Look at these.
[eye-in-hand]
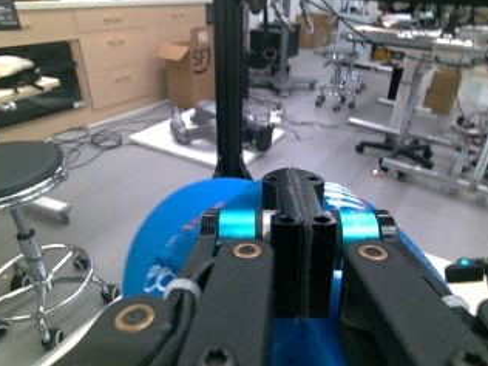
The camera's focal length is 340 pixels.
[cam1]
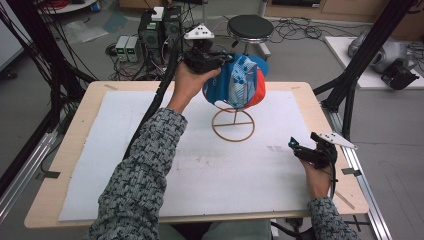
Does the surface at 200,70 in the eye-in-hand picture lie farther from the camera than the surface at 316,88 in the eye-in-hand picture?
No
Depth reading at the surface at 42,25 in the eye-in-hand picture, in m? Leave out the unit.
2.15
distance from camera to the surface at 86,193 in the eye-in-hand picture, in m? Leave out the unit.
1.80
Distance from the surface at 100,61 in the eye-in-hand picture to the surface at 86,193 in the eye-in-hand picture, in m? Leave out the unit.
1.24
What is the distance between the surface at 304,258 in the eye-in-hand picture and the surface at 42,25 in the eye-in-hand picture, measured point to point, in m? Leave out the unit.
2.64
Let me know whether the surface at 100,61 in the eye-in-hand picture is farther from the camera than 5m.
No
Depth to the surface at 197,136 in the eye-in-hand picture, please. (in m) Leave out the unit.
2.26
